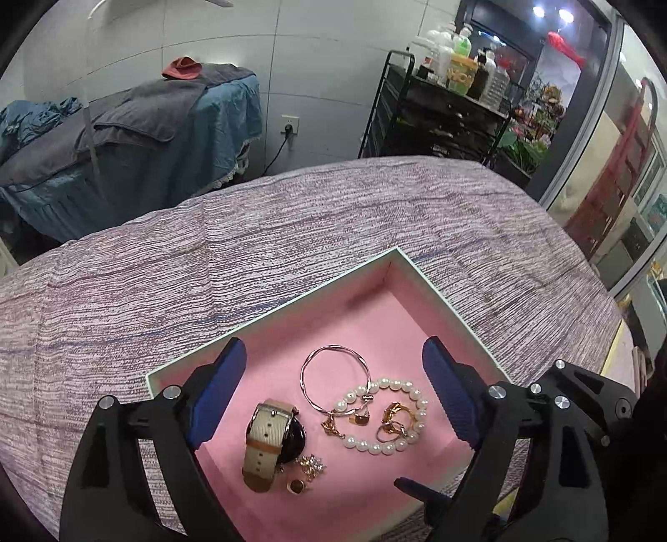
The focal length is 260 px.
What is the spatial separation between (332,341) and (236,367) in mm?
101

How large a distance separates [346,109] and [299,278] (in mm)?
1099

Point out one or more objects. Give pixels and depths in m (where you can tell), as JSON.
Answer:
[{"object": "purple cloth", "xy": [208, 271], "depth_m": 0.215}, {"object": "beige-strap watch", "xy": [269, 438], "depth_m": 0.101}, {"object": "pink-lined box", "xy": [400, 267], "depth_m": 0.193}, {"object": "pearl bracelet", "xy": [388, 416]}, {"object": "blue-draped massage bed", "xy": [156, 174], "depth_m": 0.532}, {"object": "rose-gold bangle", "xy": [334, 375]}]

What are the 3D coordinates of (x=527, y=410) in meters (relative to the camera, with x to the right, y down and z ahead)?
(0.065, 0.047, 0.057)

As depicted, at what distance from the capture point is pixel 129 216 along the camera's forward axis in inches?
22.26

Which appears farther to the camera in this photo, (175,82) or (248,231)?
(175,82)

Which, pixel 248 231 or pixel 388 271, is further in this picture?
pixel 248 231

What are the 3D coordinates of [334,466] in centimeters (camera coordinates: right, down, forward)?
(0.2, 13.5, 13.7)

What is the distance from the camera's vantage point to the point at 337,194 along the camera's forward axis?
0.955ft

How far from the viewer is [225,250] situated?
0.232 meters

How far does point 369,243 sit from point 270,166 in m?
1.210

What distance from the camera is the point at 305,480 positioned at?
129mm

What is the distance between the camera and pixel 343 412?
15.8 centimetres

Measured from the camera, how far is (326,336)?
0.636ft

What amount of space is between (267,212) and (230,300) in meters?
0.110

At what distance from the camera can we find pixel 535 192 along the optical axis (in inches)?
49.93

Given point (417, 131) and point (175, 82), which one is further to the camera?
point (417, 131)

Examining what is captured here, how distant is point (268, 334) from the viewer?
165 millimetres
